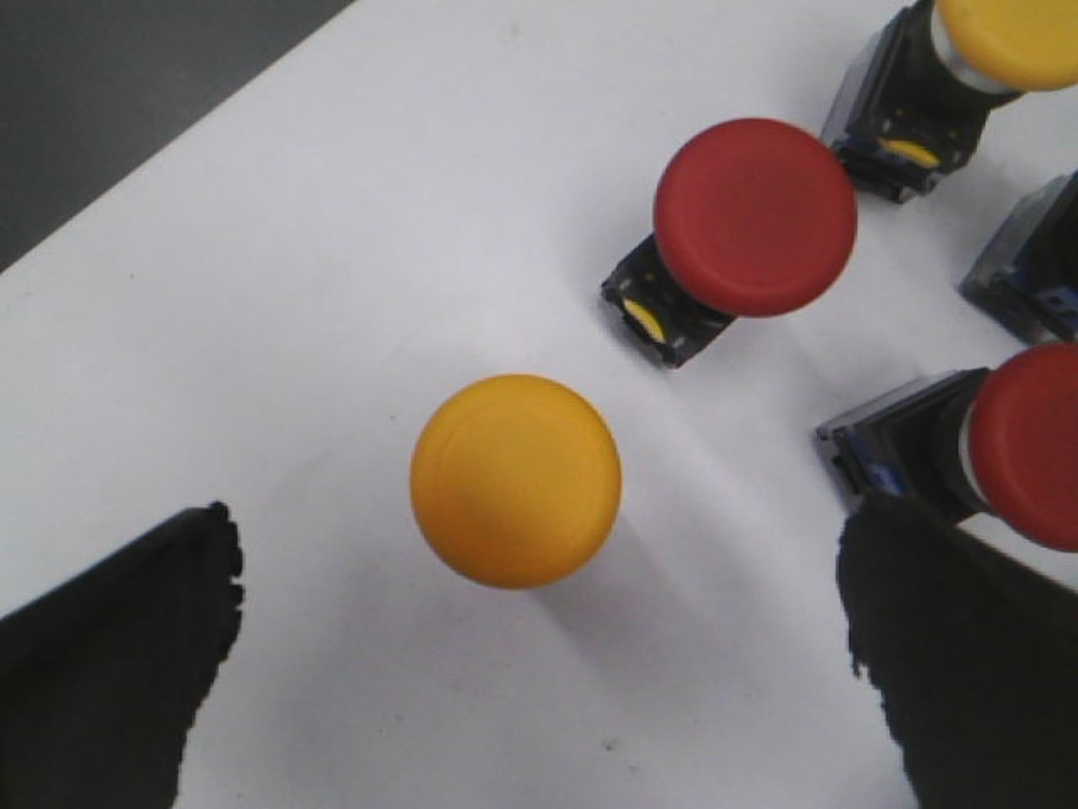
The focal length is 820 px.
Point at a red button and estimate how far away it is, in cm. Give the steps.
Location: (753, 201)
Edges: (654, 218), (856, 218)
Size in the image = 856 - 654 = 202 px
Actual size: about 3.8 cm
Depth = focal length * actual size / size in the image = 820 * 3.8 / 202 = 15.4 cm
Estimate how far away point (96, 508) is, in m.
0.215
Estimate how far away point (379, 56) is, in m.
0.233
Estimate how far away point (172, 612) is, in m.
0.083
